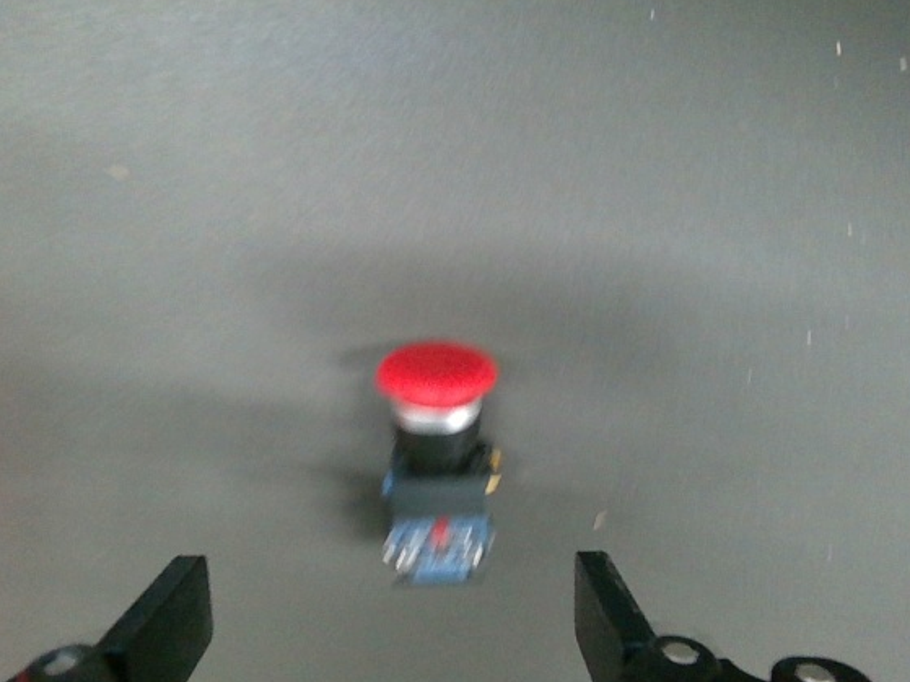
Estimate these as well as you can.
Along the tool's pointing axis, how far past the tip is the red capped button at (x=438, y=450)? [centimeters] Approximately 4.7 cm.
how much do we shift the wrist sideways to center the fingers on the red capped button at (x=438, y=450)
[centimeters] It comes to 1.2 cm right.
vertical offset, wrist-cam image, gripper line to the red capped button at (x=438, y=450)
[centimeters] I'd say 2.8 cm up.
